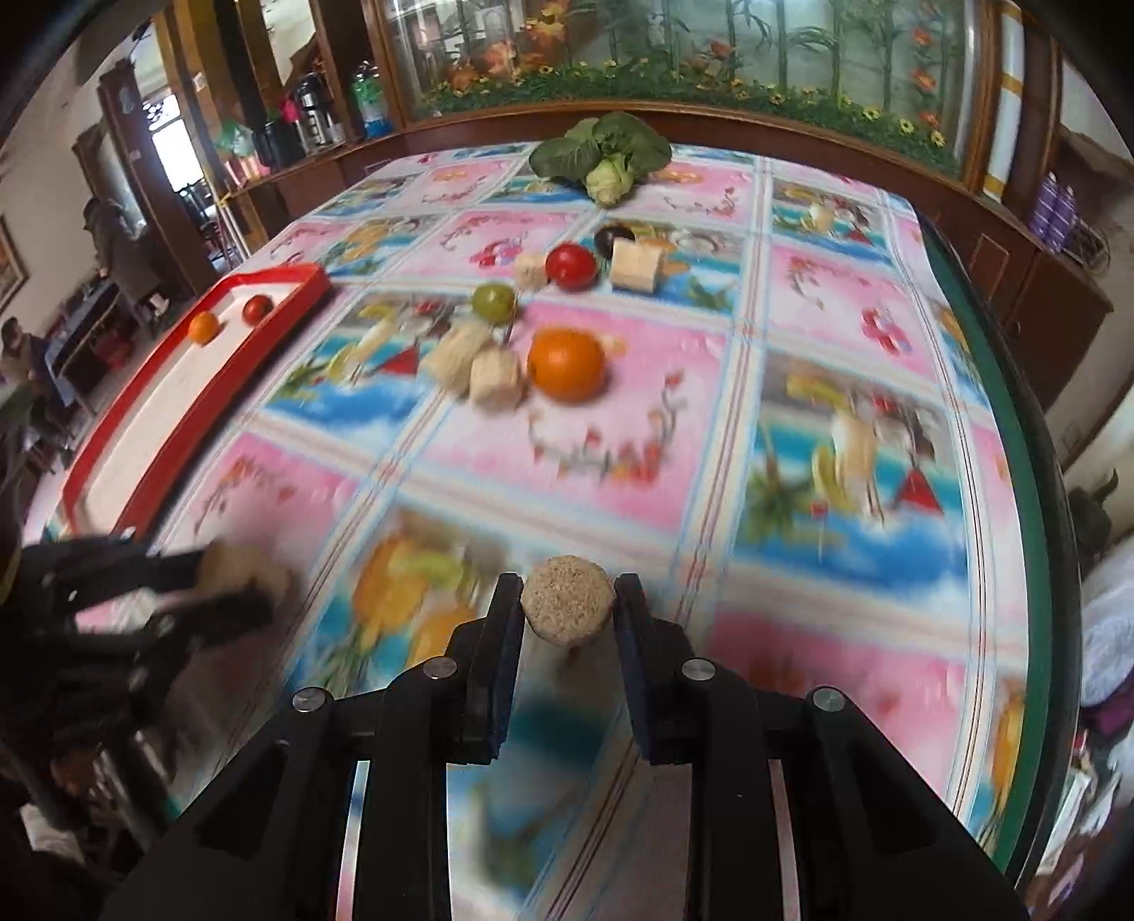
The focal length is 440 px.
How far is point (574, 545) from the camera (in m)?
0.17
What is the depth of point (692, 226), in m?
0.31
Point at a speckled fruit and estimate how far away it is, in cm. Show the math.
Location: (568, 599)
Endpoints: (554, 646), (579, 558)
Size in the image = sqrt((579 - 554)^2 + (646 - 558)^2) = 91 px
Physical size ≈ 2.3 cm
Depth = focal length * physical size / size in the image = 440 * 2.3 / 91 = 11.1 cm
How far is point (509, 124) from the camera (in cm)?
98.4
